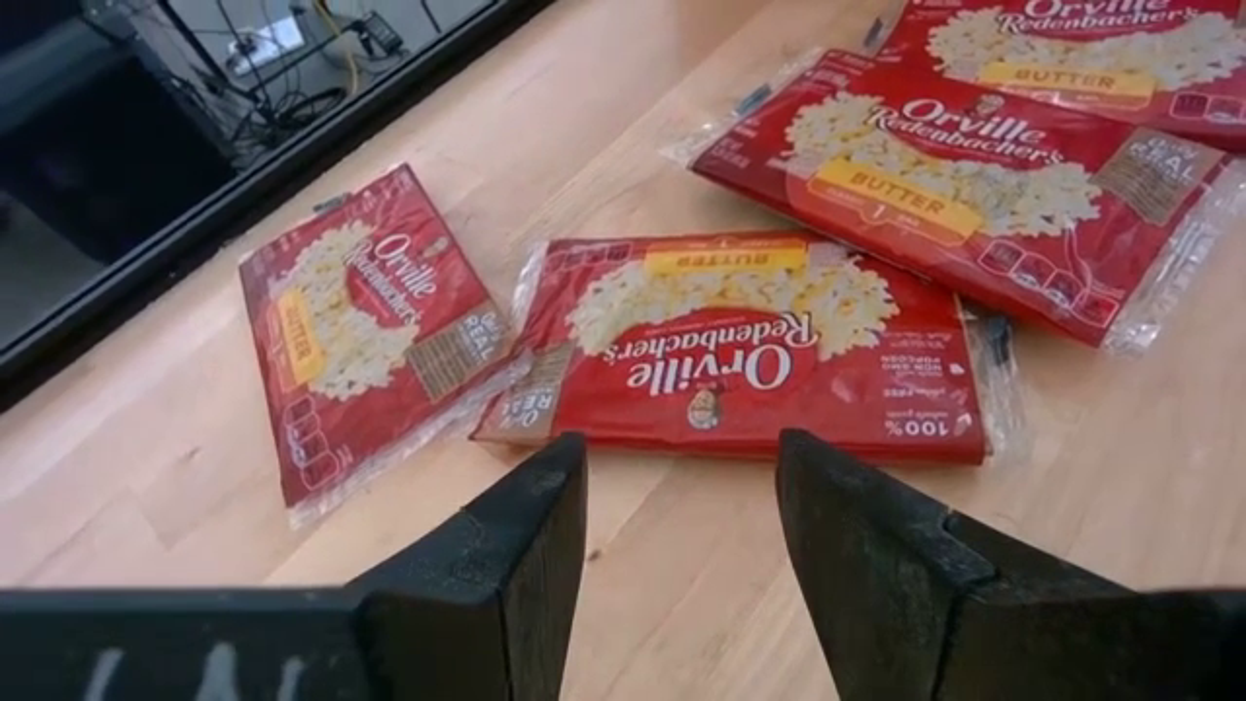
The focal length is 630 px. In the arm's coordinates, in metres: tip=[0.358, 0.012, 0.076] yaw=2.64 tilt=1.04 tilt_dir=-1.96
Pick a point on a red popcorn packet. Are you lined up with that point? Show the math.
Red popcorn packet: at (711, 339)
Where the gripper would land if lowered vertically: (724, 615)
Offset right in the image ≈ 0.004 m
Offset up in the image ≈ 0.087 m
Image right, in the arm's axes = (cos(yaw), sin(yaw)) = (cos(2.64), sin(2.64)) = (-0.877, 0.481)
Image up, in the arm's axes = (-sin(yaw), cos(yaw)) = (-0.481, -0.877)
Move = offset right · image right + offset up · image up = 0.004 · (-0.877, 0.481) + 0.087 · (-0.481, -0.877) = (-0.045, -0.074) m
Target = tip + move = (0.358, 0.012) + (-0.045, -0.074) = (0.313, -0.062) m
Distance to move = √((-0.045)² + (-0.074)²) = 0.087 m
Lined up (within 0.02 m)? 0.087 ≥ 0.02, so no
